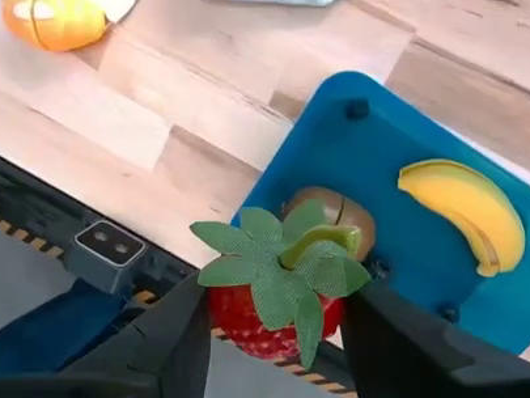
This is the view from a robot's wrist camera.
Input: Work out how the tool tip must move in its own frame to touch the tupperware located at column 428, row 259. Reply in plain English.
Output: In the tool frame, the offset from the fingertips to the tupperware located at column 428, row 259 is 126 mm to the right, 83 mm down and 181 mm forward.
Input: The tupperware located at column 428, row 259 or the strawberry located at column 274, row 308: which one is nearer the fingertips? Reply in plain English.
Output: Measured against the tupperware located at column 428, row 259 and the strawberry located at column 274, row 308, the gripper tips sit closer to the strawberry.
